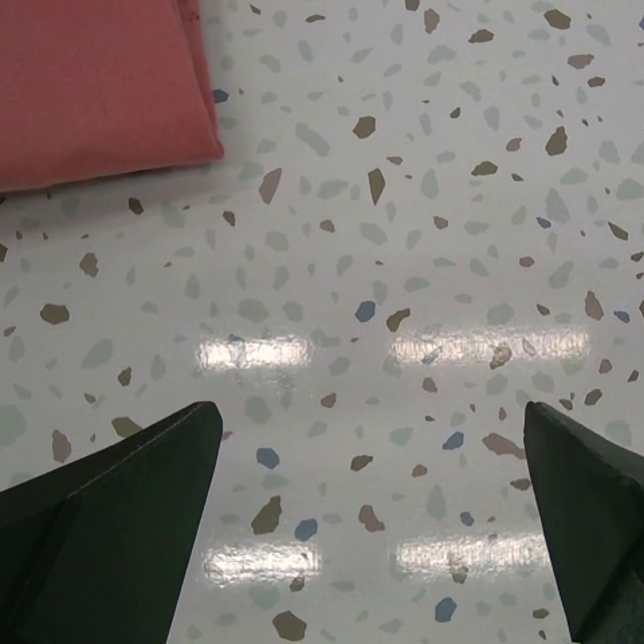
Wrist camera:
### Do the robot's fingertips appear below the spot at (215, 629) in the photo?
no

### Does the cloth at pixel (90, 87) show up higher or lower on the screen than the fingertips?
higher

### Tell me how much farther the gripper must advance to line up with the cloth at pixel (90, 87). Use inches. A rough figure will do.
about 8in

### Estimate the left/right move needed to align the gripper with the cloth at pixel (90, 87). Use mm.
left: 163mm

